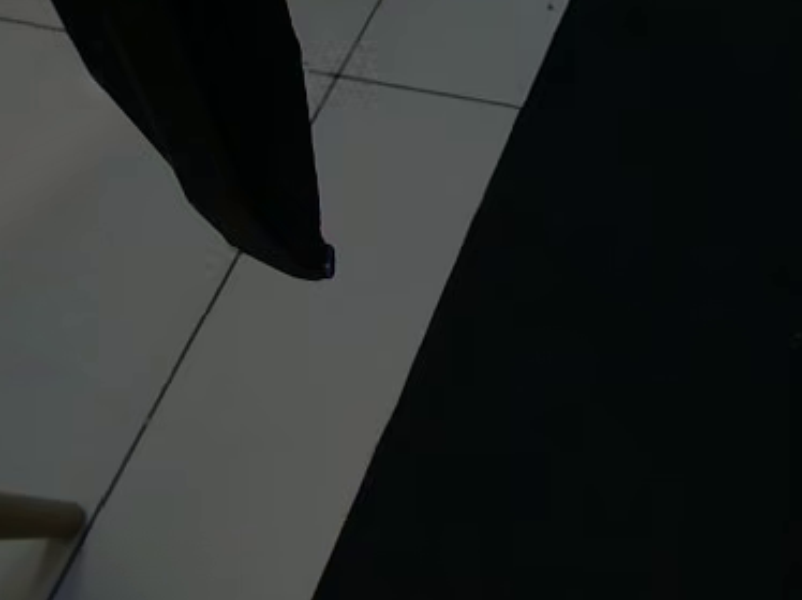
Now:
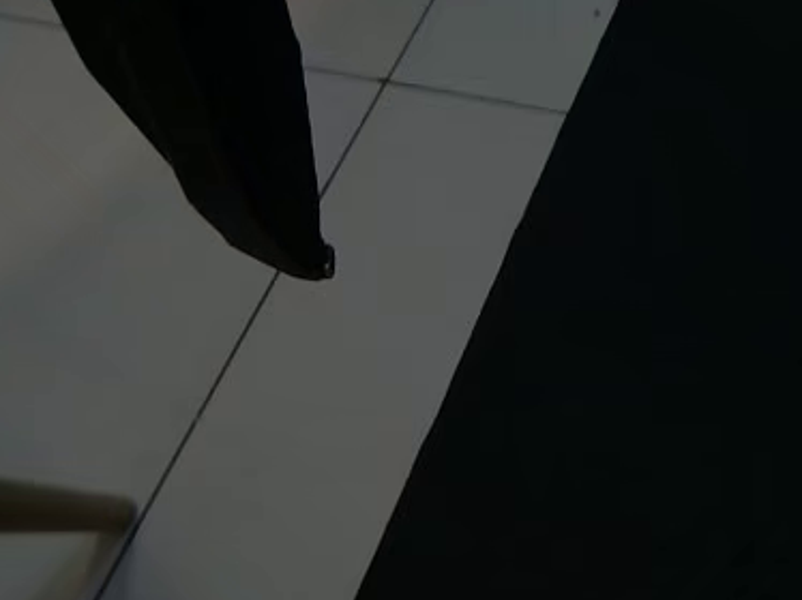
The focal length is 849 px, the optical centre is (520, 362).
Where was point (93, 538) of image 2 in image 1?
[42, 545]
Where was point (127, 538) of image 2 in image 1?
[76, 545]
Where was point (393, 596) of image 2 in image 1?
[351, 596]
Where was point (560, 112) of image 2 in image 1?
[514, 106]
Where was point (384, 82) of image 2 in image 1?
[336, 76]
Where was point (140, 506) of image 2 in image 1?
[89, 511]
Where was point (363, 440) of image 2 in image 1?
[319, 439]
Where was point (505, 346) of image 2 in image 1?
[460, 341]
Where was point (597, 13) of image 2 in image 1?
[549, 7]
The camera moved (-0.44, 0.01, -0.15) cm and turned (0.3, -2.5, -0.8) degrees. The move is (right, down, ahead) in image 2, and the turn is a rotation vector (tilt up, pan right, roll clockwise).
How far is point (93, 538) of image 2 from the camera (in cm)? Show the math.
Match in image 1: (42, 545)
Lens distortion: small
Without the rotation = (42, 545) rotated by (-0.3, 2.5, 0.8) degrees = (87, 539)
Disparity in x = 87 - 93 = -6 px, too small to triangulate
Estimated depth: about 58.5 cm
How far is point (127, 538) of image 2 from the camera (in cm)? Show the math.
Match in image 1: (76, 545)
Lens distortion: small
Without the rotation = (76, 545) rotated by (-0.3, 2.5, 0.8) degrees = (119, 540)
Disparity in x = 119 - 127 = -8 px, too small to triangulate
Estimated depth: about 58.1 cm
